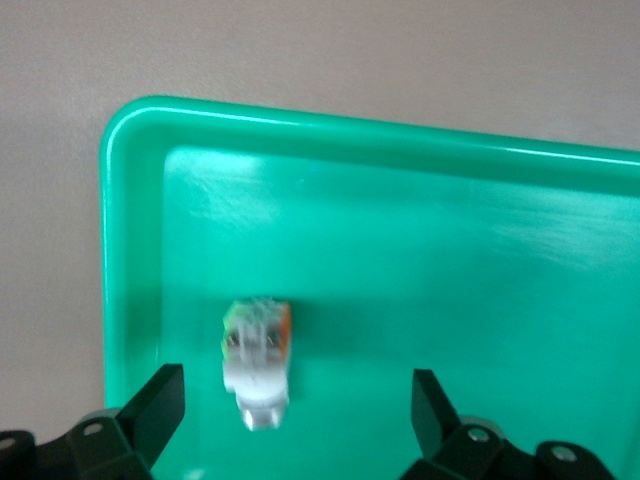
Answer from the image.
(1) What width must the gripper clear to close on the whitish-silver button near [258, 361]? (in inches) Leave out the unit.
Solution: 1.2
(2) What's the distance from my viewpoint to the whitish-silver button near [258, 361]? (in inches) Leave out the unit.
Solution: 7.3
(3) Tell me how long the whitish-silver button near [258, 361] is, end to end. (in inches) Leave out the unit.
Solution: 2.7
